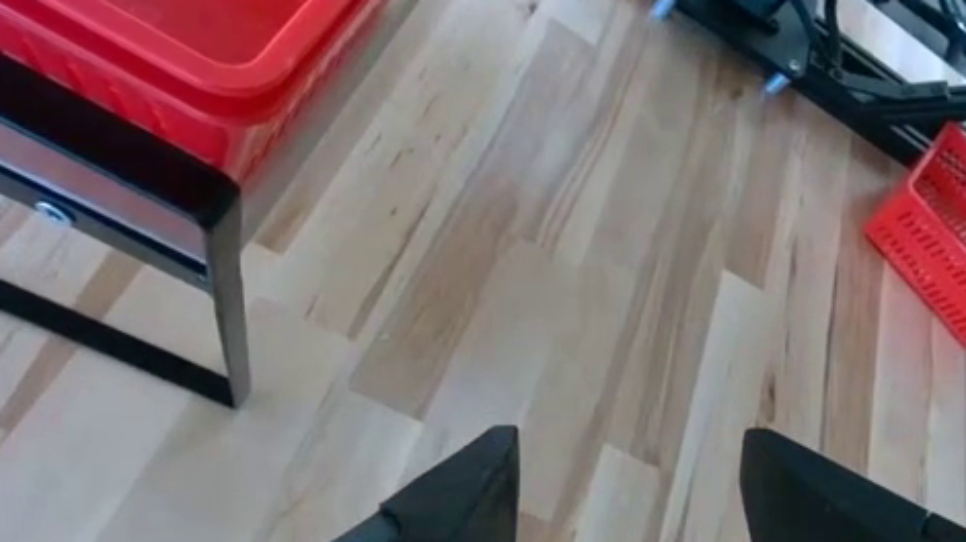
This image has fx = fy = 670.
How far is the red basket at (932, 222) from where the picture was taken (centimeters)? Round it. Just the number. 47
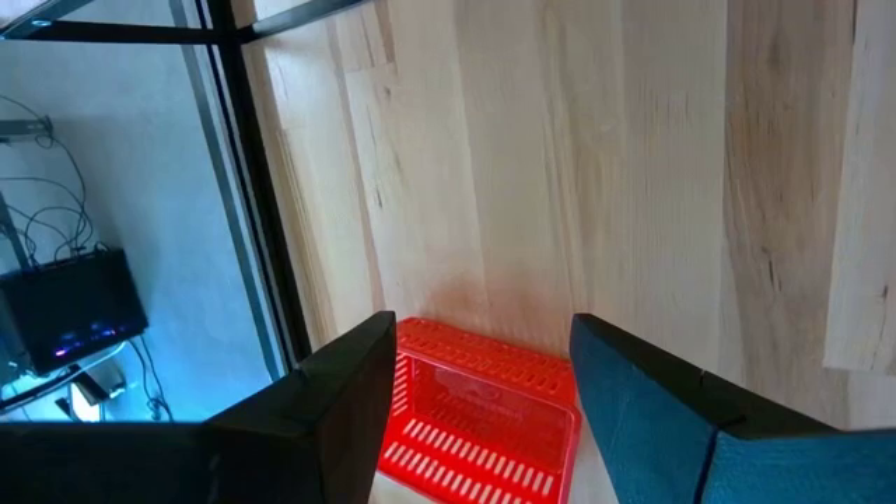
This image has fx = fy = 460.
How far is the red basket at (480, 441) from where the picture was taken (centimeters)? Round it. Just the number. 34
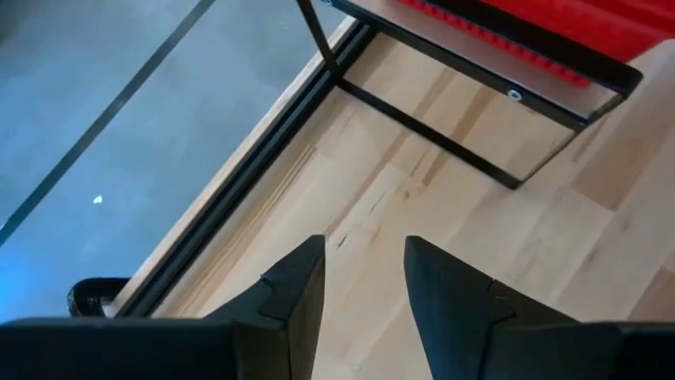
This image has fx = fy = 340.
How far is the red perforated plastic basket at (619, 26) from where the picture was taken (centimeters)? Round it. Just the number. 12
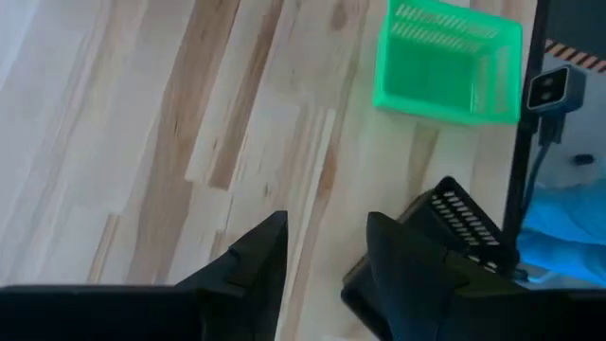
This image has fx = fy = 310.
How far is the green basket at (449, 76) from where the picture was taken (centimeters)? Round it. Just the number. 36
